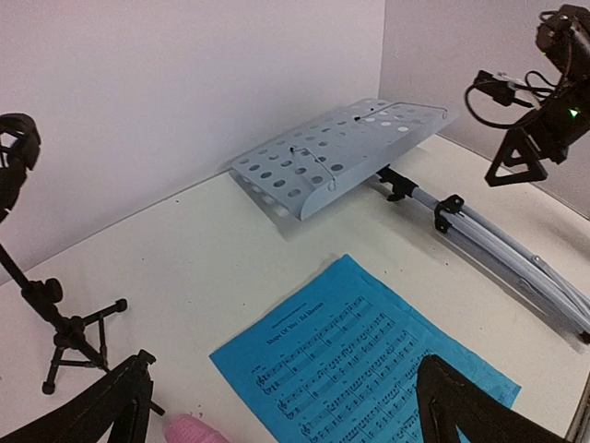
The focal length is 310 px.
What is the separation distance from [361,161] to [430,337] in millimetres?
271

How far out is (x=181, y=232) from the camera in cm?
49.2

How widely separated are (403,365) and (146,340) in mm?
308

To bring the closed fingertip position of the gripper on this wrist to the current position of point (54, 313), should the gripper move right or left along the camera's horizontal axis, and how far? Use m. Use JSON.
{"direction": "left", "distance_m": 0.215}

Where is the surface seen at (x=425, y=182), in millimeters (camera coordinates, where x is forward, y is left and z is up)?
(572, -272, 66)

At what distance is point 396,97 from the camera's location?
821mm

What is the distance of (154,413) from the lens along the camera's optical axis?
27.4 cm

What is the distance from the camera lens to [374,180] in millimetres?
579

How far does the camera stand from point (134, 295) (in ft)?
1.301

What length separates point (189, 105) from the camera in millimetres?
522

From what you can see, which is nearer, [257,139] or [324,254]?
[324,254]

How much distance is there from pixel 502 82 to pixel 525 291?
295 millimetres

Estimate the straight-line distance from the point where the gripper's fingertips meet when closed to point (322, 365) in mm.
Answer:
253

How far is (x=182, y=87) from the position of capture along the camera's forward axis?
1.623 feet

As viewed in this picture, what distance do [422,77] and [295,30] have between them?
0.373 metres

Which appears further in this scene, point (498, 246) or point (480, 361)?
point (498, 246)

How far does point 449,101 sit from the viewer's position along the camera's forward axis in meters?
0.697

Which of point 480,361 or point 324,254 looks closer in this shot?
point 480,361

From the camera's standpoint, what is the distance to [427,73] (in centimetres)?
70.7

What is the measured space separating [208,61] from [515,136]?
0.486m

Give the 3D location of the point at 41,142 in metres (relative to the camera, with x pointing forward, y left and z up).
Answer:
(0.377, 0.379, 0.114)

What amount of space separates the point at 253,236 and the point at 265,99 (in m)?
0.311

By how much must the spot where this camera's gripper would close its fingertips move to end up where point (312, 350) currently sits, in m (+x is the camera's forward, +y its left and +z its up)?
(0.239, -0.030, -0.098)

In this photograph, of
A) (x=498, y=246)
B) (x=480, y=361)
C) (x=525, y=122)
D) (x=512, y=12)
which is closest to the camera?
(x=525, y=122)

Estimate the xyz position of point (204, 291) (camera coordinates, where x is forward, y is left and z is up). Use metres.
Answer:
(0.403, 0.110, -0.100)

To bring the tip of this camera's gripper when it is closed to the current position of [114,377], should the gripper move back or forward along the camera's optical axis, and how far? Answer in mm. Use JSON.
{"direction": "back", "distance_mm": 19}

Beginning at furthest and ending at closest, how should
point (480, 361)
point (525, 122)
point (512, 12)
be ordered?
point (512, 12) > point (480, 361) > point (525, 122)
